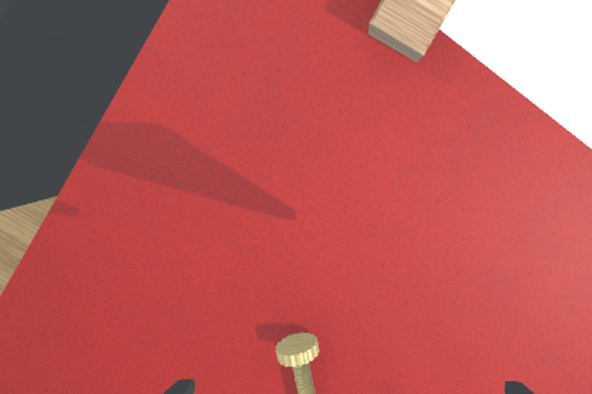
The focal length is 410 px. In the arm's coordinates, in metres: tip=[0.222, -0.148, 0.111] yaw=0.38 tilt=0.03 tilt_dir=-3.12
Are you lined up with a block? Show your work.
Block: pixel (411, 12)
Spot straight below the gripper: (354, 269)
Error right in the image ≈ 0.024 m
Error up in the image ≈ 0.130 m
Image right, in the arm's axes = (cos(yaw), sin(yaw)) = (cos(0.38), sin(0.38)) = (0.929, 0.371)
Image up, in the arm's axes = (-sin(yaw), cos(yaw)) = (-0.371, 0.929)
Move = error right × image right + error up × image up = 0.024 × (0.929, 0.371) + 0.130 × (-0.371, 0.929) = (-0.026, 0.130) m
Target = tip + move = (0.222, -0.148) + (-0.026, 0.130) = (0.196, -0.018) m
Length of the move = √((-0.026)² + 0.130²) = 0.133 m
Lined up (within 0.02 m)? 0.133 ≥ 0.02, so no
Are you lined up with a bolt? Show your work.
Bolt: pixel (298, 357)
Spot straight below the gripper: (354, 269)
Error right in the image ≈ -0.029 m
Error up in the image ≈ -0.041 m
Image right, in the arm's axes = (cos(yaw), sin(yaw)) = (cos(0.38), sin(0.38)) = (0.929, 0.371)
Image up, in the arm's axes = (-sin(yaw), cos(yaw)) = (-0.371, 0.929)
Move = error right × image right + error up × image up = -0.029 × (0.929, 0.371) + (-0.041) × (-0.371, 0.929) = (-0.012, -0.049) m
Target = tip + move = (0.222, -0.148) + (-0.012, -0.049) = (0.210, -0.197) m
Length of the move = √((-0.012)² + (-0.049)²) = 0.050 m
Lined up (within 0.02 m)? 0.050 ≥ 0.02, so no
